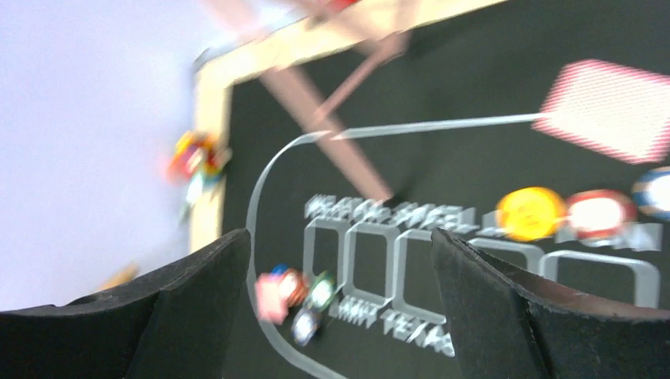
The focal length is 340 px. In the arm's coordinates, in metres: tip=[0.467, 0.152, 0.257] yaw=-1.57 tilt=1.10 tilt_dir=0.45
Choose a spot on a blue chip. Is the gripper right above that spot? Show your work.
Blue chip: pixel (652, 185)
Going straight down, the gripper lands at: (504, 243)
Offset right in the picture ≈ 0.114 m
Offset up in the picture ≈ 0.048 m
Picture right, in the arm's axes = (cos(yaw), sin(yaw)) = (cos(-1.57), sin(-1.57)) = (0.001, -1.000)
Picture up, in the arm's axes = (-sin(yaw), cos(yaw)) = (1.000, 0.001)
Move = offset right × picture right + offset up × picture up = 0.114 × (0.001, -1.000) + 0.048 × (1.000, 0.001) = (0.048, -0.114) m
Target = tip + move = (0.467, 0.152) + (0.048, -0.114) = (0.515, 0.038) m
Distance to move = √(0.048² + (-0.114)²) = 0.124 m
Lined up (within 0.02 m)? 0.124 ≥ 0.02, so no
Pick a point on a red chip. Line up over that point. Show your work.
Red chip: pixel (601, 209)
Going straight down, the gripper lands at: (504, 243)
Offset right in the picture ≈ 0.081 m
Offset up in the picture ≈ 0.030 m
Picture right, in the arm's axes = (cos(yaw), sin(yaw)) = (cos(-1.57), sin(-1.57)) = (0.001, -1.000)
Picture up, in the arm's axes = (-sin(yaw), cos(yaw)) = (1.000, 0.001)
Move = offset right × picture right + offset up × picture up = 0.081 × (0.001, -1.000) + 0.030 × (1.000, 0.001) = (0.030, -0.081) m
Target = tip + move = (0.467, 0.152) + (0.030, -0.081) = (0.497, 0.071) m
Distance to move = √(0.030² + (-0.081)²) = 0.086 m
Already lined up (within 0.02 m)? 0.086 ≥ 0.02, so no
